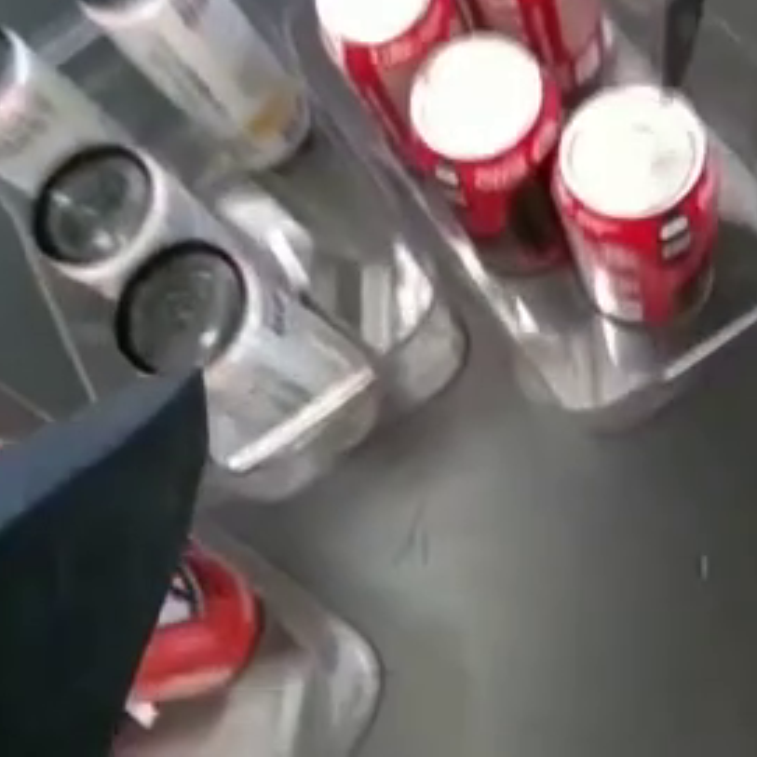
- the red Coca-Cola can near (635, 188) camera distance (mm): 341
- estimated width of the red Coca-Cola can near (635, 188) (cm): 6.1
